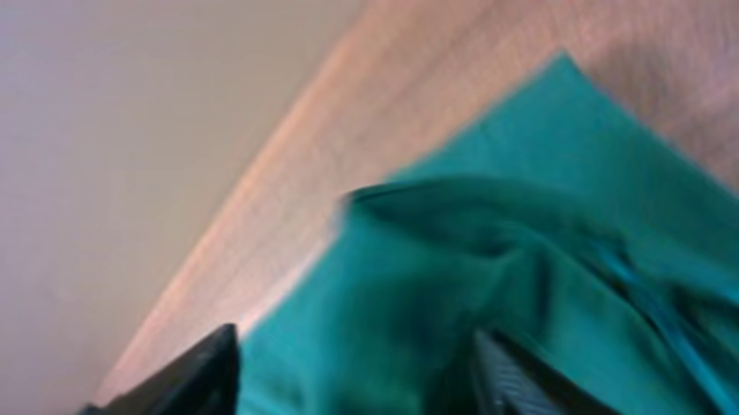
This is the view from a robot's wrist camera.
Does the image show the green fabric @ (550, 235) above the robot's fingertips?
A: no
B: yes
B
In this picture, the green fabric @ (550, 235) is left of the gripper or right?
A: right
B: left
A
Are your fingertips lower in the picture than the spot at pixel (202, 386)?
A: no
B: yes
A
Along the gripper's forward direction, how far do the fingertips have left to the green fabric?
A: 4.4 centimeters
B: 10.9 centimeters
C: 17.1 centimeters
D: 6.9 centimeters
D
